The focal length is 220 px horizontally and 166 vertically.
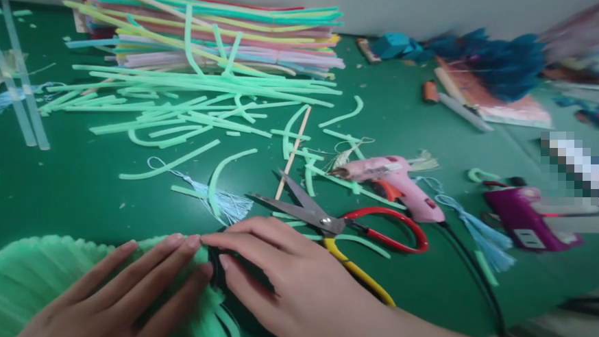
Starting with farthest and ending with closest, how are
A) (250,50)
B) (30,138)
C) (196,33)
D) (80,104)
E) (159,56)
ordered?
(250,50), (196,33), (159,56), (80,104), (30,138)

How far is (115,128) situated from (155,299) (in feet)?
0.664

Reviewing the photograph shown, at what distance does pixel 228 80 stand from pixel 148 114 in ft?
0.382

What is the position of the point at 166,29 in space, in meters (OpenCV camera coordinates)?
(-0.139, -0.207, 0.201)

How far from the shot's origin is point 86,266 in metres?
0.127

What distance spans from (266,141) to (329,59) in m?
0.193

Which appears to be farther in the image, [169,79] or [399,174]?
[399,174]

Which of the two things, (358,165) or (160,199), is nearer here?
(160,199)

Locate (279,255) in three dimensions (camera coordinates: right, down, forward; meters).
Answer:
(-0.013, 0.073, 0.147)

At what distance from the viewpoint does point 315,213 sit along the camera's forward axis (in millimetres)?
254

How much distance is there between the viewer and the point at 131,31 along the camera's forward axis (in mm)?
177

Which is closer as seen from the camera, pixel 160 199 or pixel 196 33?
pixel 160 199

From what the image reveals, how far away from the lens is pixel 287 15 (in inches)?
11.50

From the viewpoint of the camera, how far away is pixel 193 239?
0.177 metres

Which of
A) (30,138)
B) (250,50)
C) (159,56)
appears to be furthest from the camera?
(250,50)

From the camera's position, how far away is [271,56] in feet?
0.968

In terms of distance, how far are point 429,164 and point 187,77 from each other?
367 millimetres

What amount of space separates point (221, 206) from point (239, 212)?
2.1cm

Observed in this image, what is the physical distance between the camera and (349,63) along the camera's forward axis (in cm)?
43.9

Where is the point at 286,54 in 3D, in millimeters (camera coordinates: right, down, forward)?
(-17, -206, 305)

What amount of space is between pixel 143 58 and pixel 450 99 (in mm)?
535

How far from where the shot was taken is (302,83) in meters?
0.330

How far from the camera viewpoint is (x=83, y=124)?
0.160 metres
